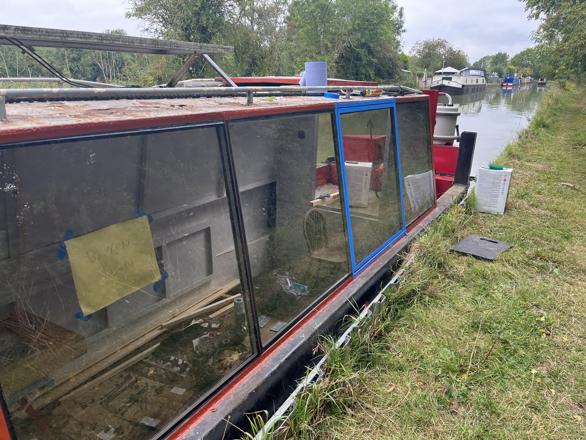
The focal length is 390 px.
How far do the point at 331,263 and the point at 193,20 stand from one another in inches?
644

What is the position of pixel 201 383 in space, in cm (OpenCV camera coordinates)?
(-41, 72, 172)

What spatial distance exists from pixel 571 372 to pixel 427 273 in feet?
4.04

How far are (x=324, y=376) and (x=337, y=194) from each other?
1.20 meters

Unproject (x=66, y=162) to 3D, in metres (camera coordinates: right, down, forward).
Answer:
(-1.01, -0.26, 1.74)

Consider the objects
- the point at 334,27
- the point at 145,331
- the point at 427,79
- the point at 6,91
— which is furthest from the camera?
the point at 427,79

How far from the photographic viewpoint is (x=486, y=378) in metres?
2.59

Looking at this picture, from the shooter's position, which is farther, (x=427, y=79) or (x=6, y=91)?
(x=427, y=79)

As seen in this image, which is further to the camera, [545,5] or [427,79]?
[427,79]

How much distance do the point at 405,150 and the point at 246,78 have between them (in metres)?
2.12

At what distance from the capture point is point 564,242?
4.55 m

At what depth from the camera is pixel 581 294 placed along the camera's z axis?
3.51 metres

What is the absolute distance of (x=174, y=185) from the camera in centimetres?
212

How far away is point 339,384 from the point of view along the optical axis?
7.66 ft

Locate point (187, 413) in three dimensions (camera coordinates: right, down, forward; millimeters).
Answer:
(-425, 784, 1579)

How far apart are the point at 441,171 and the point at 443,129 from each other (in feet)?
3.00

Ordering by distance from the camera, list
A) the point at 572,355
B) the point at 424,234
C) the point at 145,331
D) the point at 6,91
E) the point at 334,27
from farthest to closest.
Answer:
the point at 334,27, the point at 424,234, the point at 572,355, the point at 145,331, the point at 6,91

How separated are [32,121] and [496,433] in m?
2.66

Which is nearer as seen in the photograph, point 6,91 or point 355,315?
point 6,91

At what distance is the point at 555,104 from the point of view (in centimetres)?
2216

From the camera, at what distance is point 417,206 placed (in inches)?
160

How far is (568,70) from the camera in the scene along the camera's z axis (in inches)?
700

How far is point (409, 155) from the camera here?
3.78 meters
